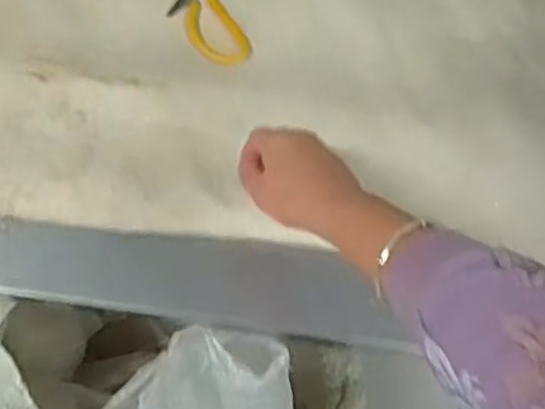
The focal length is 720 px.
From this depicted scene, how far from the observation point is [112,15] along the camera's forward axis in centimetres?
77.9

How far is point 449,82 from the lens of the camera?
2.667ft

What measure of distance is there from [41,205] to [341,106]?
31.8 cm

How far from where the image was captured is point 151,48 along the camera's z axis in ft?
2.53

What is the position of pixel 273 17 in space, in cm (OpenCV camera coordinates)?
(-0.1, -21.2, 81.4)

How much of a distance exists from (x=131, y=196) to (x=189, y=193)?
0.06 m

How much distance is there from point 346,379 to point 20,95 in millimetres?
559

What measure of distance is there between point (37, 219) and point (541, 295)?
1.450 ft

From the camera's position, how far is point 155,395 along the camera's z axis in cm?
68.2

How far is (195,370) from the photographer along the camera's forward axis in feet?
2.29

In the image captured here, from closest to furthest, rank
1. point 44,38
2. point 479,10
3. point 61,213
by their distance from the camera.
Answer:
point 61,213 < point 44,38 < point 479,10

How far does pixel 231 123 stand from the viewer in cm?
70.9

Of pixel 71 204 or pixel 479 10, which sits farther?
pixel 479 10

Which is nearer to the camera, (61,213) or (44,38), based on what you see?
(61,213)

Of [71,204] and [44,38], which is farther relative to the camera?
[44,38]

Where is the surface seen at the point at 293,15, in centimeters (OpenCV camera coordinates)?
(2.2, -21.3, 81.7)

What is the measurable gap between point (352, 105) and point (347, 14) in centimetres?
13.6

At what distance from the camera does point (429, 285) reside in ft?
1.48

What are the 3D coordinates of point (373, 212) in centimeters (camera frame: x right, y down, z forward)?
(6.9, 0.5, 52.6)

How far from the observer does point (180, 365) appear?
69.3 cm

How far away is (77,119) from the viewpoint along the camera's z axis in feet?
2.30

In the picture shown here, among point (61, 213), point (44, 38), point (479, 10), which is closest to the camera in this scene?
point (61, 213)

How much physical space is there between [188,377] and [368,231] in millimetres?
277
